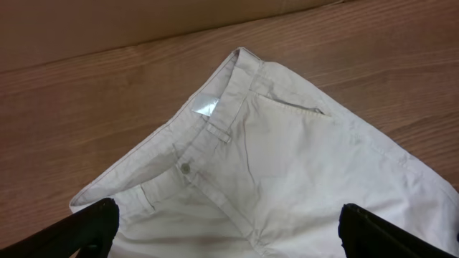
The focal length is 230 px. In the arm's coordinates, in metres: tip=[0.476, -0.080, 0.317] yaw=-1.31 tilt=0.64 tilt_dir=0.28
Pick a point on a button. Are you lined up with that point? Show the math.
Button: at (185, 167)
Spot straight below the gripper: (232, 182)
Error right in the image: about -0.084 m
Error up in the image: about 0.026 m
Image right, in the arm's axes = (cos(yaw), sin(yaw)) = (cos(-1.31), sin(-1.31)) = (0.258, -0.966)
Image up, in the arm's axes = (-sin(yaw), cos(yaw)) = (0.966, 0.258)
Move = error right * image right + error up * image up = -0.084 * (0.258, -0.966) + 0.026 * (0.966, 0.258) = (0.003, 0.088) m
Target = tip + move = (0.476, -0.080) + (0.003, 0.088) = (0.479, 0.008) m
Length of the move = sqrt(0.003^2 + 0.088^2) = 0.088 m
Lined up (within 0.02 m)? 0.088 >= 0.02, so no
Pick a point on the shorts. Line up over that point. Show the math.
Shorts: at (232, 187)
Spot straight below the gripper: (232, 182)
Error right in the image: about 0.000 m
Error up in the image: about -0.009 m
Image right, in the arm's axes = (cos(yaw), sin(yaw)) = (cos(-1.31), sin(-1.31)) = (0.258, -0.966)
Image up, in the arm's axes = (-sin(yaw), cos(yaw)) = (0.966, 0.258)
Move = error right * image right + error up * image up = 0.000 * (0.258, -0.966) + (-0.009) * (0.966, 0.258) = (-0.009, -0.002) m
Target = tip + move = (0.476, -0.080) + (-0.009, -0.002) = (0.467, -0.082) m
Length of the move = sqrt((-0.009)^2 + (-0.002)^2) = 0.009 m
Lined up before moving (within 0.02 m)? 0.009 < 0.02, so yes
